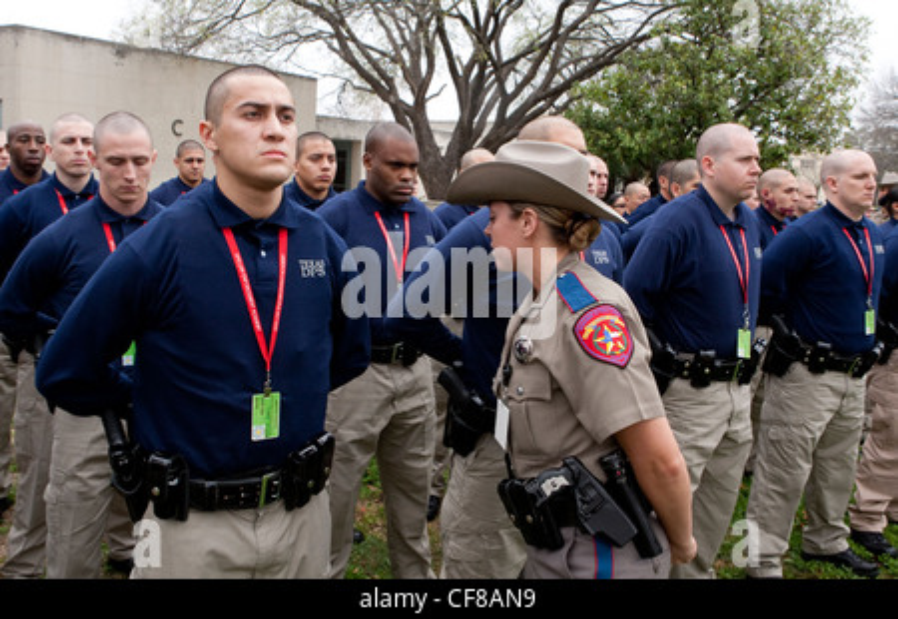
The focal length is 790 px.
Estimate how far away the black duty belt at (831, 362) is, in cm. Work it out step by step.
Endpoints: (801, 359), (870, 368)
True size ≈ 43.3 cm
Size in pixels = √((870 - 801)² + (368 - 359)²) = 70 px
Distance from the camera = focal length · true size / size in pixels = 790 · 43.3 / 70 = 488.7 cm
